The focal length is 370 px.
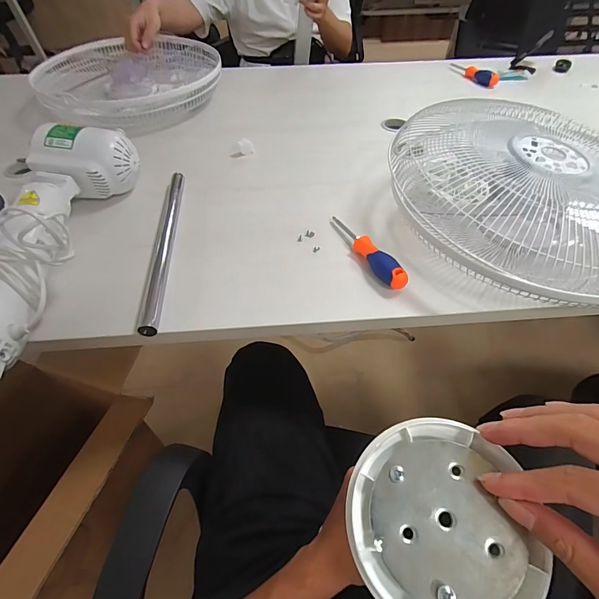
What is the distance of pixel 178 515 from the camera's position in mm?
640

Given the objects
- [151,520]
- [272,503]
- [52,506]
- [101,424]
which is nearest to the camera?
[151,520]

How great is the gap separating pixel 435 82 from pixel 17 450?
141.9 cm

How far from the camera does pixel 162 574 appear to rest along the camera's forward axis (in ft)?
1.94

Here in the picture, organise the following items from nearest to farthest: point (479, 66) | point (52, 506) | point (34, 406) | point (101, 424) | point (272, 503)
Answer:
point (272, 503), point (52, 506), point (101, 424), point (34, 406), point (479, 66)

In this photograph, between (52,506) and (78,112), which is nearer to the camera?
(52,506)

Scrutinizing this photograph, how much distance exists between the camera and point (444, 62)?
3.822ft

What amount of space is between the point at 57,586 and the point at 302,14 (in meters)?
1.60

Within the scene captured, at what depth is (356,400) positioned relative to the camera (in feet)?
3.95

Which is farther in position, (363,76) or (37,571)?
(363,76)

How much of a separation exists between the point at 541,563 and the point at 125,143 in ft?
2.48

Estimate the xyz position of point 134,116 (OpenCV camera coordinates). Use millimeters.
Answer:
(-390, -433, 862)

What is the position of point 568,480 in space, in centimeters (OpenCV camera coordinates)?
(12.5, 8.4, 16.9)

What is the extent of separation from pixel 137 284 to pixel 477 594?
1.862ft

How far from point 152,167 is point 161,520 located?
63.2cm

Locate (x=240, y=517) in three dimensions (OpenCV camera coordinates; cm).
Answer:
(-7.3, 26.9, 45.2)

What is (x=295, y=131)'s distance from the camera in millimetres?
895

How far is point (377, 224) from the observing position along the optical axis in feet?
2.04

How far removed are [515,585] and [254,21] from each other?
5.768 ft

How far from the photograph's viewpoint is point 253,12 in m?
1.40

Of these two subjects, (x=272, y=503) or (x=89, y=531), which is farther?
(x=89, y=531)

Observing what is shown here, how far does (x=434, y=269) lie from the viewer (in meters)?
0.55

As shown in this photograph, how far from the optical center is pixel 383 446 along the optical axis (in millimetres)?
225
